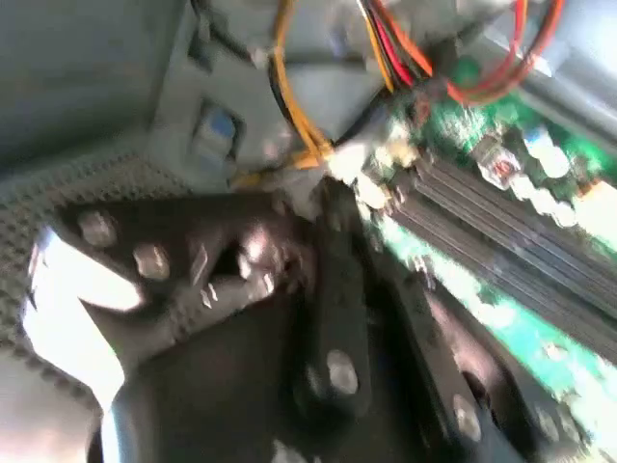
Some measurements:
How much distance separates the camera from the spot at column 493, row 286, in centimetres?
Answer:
16.7 cm
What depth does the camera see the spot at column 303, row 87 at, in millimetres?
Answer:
172 mm
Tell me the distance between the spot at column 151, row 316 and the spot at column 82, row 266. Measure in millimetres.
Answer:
15 mm
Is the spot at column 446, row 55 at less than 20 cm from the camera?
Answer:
Yes
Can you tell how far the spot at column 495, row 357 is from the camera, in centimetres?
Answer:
9.7 cm
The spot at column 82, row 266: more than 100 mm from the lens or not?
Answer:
No
